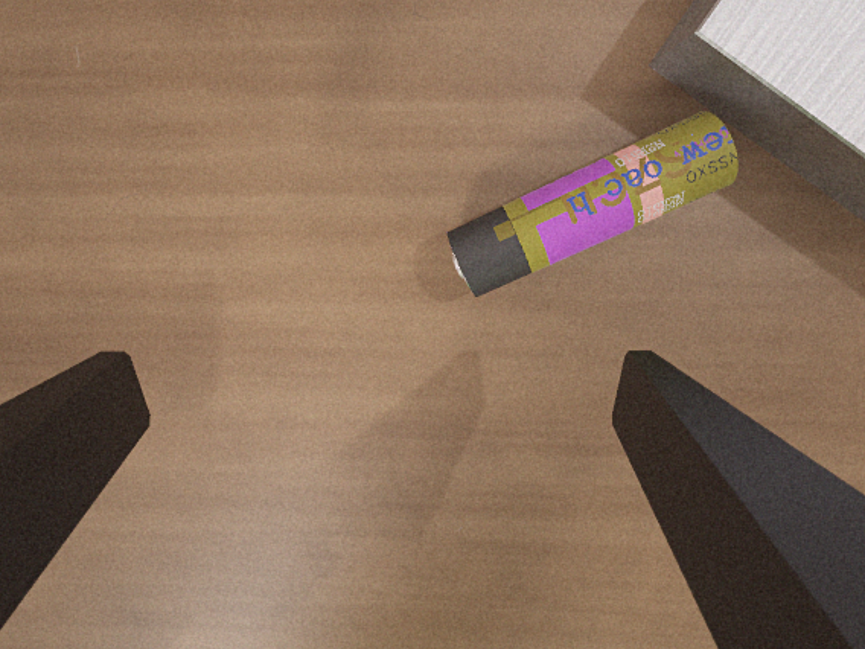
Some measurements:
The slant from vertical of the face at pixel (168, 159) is 90°.
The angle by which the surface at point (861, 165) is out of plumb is 1°.
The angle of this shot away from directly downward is 16°.
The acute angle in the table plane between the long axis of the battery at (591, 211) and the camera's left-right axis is 25°.
